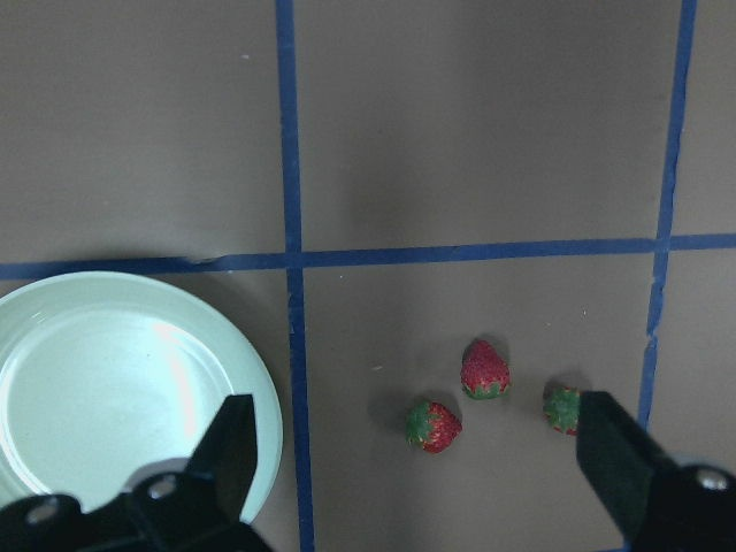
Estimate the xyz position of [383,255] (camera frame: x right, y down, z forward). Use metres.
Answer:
(0.004, -0.010, 0.293)

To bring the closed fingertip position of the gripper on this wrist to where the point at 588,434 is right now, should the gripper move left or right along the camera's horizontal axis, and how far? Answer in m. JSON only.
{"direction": "right", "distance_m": 0.043}

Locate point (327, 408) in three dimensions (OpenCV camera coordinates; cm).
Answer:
(-2.9, 7.7, 30.8)

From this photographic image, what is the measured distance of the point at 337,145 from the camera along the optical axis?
0.276 m

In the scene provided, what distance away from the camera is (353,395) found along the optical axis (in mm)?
309

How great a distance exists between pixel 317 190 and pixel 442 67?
89 millimetres

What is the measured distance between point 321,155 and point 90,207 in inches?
4.63

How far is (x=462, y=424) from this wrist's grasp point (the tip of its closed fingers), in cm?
17.5

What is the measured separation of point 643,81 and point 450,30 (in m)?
0.111

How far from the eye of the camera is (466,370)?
1.022 ft

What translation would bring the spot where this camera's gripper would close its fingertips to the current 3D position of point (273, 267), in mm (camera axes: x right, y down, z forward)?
(-67, -43, 127)

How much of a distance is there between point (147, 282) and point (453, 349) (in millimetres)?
169

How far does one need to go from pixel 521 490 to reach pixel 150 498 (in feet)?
0.954

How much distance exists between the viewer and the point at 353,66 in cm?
26.8

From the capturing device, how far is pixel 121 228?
0.271m

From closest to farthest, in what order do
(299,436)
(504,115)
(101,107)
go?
(101,107), (504,115), (299,436)

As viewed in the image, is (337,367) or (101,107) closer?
(101,107)

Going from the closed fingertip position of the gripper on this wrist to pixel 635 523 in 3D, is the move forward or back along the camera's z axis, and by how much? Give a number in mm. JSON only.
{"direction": "back", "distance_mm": 52}

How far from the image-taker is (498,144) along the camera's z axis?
0.289 meters

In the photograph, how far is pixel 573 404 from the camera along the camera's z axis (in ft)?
1.054

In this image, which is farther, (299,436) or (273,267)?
(299,436)

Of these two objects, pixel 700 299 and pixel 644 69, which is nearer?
pixel 644 69

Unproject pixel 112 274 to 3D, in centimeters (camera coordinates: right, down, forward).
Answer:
(-13.2, 0.0, 26.8)

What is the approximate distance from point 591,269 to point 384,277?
12.1 cm

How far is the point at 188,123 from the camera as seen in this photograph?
0.265 meters

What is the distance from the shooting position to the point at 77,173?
0.264 metres

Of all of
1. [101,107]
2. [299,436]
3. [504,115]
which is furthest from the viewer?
[299,436]
